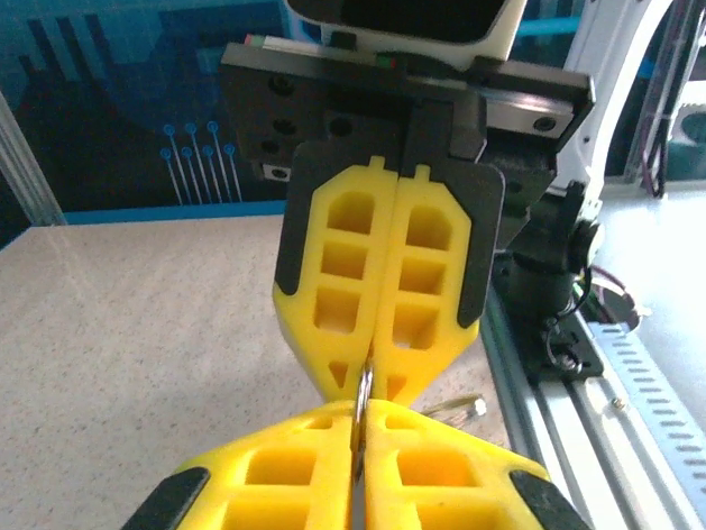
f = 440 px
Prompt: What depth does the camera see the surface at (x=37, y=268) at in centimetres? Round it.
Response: It's about 63 cm away.

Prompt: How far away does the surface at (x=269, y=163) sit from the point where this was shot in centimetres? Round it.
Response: About 15 cm.

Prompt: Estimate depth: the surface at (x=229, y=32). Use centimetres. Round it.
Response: Looks like 62 cm.

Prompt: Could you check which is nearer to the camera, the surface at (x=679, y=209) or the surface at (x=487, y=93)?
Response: The surface at (x=487, y=93) is closer.

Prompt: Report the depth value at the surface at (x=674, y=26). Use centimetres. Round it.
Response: That's 58 cm.

